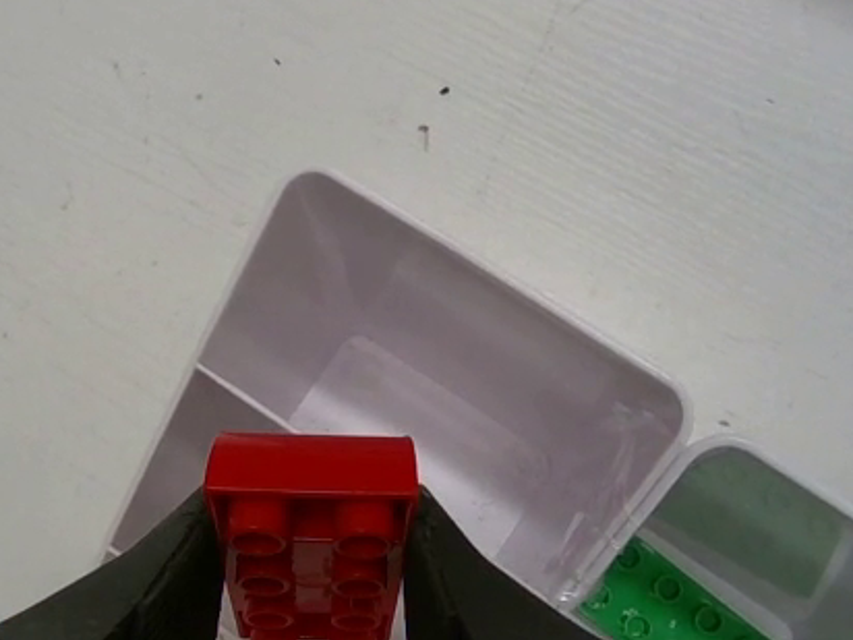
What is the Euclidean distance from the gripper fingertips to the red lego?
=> 1.0 inches.
